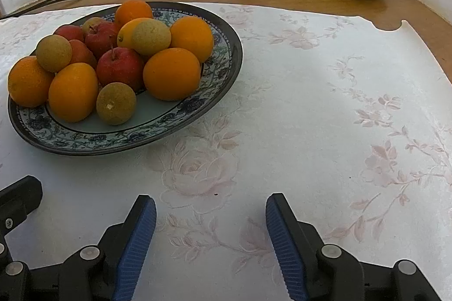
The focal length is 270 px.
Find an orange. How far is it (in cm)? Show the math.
Position in the image: (171, 72)
Opposite edges: (143, 74), (200, 74)
Span in pixels = 200 - 143 = 57 px
Real span ≈ 3.3 cm
Distance from the camera = focal length * real span / span in pixels = 270 * 3.3 / 57 = 15.6 cm
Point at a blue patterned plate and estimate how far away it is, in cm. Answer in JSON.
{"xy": [89, 137], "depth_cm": 14.5}
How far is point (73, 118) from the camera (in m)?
0.145
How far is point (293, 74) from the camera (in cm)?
18.9
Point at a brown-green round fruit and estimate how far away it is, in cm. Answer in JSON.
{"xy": [115, 106], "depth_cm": 14.0}
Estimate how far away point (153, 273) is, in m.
0.106
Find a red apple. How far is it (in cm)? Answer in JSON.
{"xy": [120, 64], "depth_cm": 15.0}
